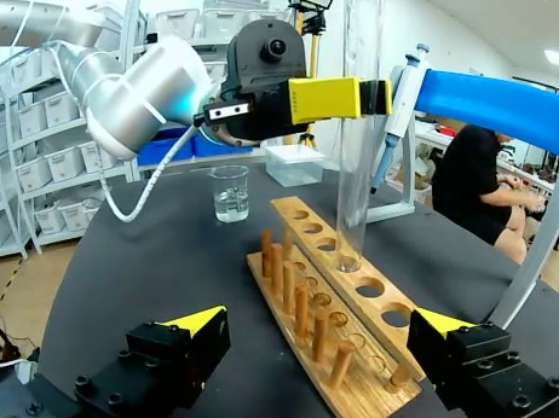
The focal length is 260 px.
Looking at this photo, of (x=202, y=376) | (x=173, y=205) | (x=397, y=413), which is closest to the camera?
(x=202, y=376)

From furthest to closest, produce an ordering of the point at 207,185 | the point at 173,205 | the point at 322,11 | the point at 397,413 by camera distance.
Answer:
the point at 322,11 → the point at 207,185 → the point at 173,205 → the point at 397,413

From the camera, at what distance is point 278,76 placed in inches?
8.11

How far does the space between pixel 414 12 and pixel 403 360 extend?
3704mm

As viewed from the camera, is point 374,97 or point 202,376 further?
point 374,97

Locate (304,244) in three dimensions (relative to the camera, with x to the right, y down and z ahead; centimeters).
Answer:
(2.1, 3.1, 22.1)

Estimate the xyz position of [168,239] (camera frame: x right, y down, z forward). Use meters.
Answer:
(-0.179, 0.047, 0.381)

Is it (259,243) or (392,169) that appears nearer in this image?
(259,243)

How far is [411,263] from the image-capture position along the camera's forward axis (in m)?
0.314

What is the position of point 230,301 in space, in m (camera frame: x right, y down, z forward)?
(-0.057, 0.101, 0.268)

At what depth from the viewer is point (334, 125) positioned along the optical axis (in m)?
2.554

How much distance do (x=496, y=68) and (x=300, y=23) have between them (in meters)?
4.400

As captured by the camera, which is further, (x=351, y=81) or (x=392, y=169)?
(x=392, y=169)

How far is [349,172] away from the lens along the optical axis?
153 mm

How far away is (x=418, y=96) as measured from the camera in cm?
28.7

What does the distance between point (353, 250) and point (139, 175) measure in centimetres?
187.1

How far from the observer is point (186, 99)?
11.06 inches

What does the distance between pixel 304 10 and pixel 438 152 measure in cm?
243.2

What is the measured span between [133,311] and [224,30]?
181.5 centimetres

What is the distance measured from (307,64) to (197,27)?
1.070m

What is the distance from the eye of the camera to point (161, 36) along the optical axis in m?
1.294

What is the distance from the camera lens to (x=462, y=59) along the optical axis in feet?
8.852

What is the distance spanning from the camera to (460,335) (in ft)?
0.185
